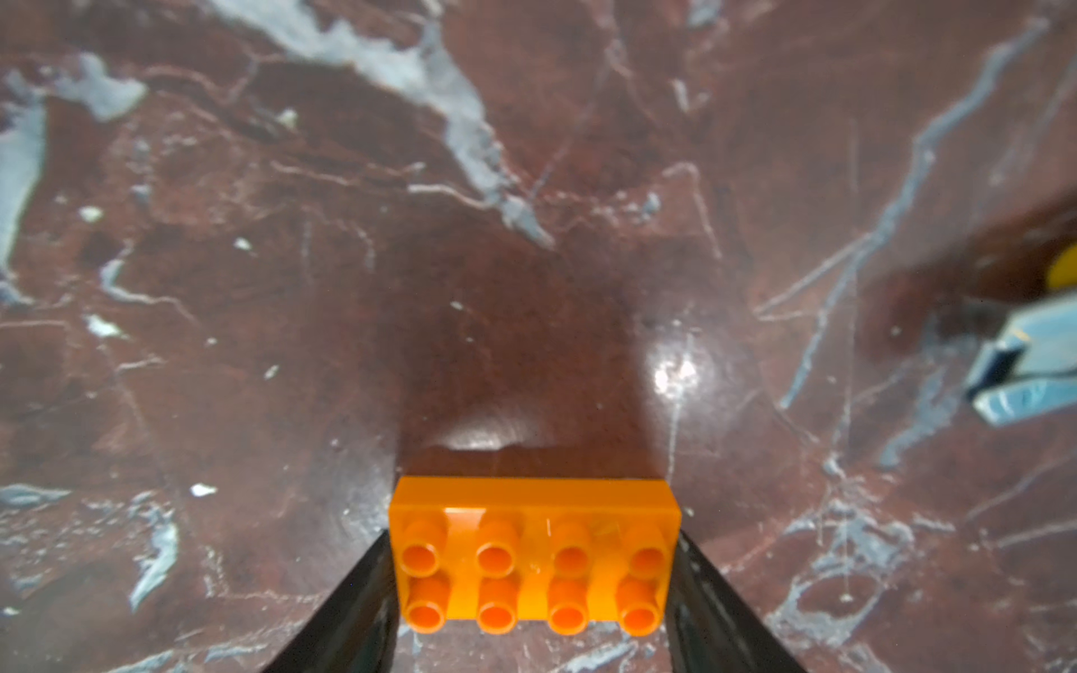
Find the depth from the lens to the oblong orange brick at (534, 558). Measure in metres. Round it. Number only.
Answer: 0.09
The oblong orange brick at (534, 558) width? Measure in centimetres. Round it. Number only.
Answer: 3
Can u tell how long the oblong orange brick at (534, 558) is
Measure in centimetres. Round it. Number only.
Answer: 6
